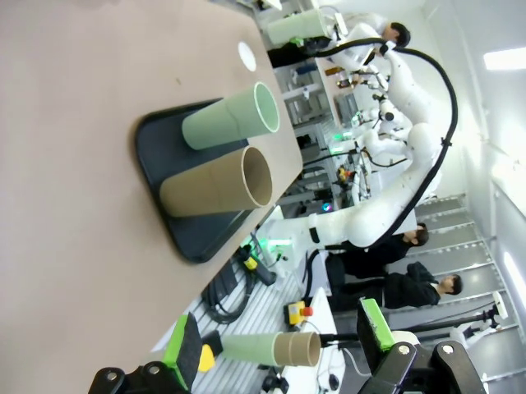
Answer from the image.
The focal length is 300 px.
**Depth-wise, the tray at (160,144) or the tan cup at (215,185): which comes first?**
The tan cup, it seems.

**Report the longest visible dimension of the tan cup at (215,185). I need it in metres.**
I'd guess 0.17 m.

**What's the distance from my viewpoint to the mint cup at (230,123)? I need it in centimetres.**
That's 44 cm.

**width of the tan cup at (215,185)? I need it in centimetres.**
That'd be about 7 cm.

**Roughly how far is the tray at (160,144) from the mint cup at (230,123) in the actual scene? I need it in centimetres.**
roughly 11 cm

